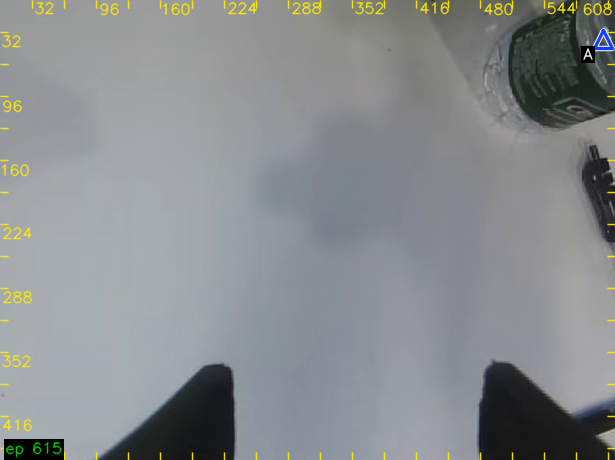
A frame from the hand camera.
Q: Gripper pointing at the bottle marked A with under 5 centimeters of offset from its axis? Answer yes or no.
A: no
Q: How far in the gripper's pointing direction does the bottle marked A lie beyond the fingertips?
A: 16.7 centimeters
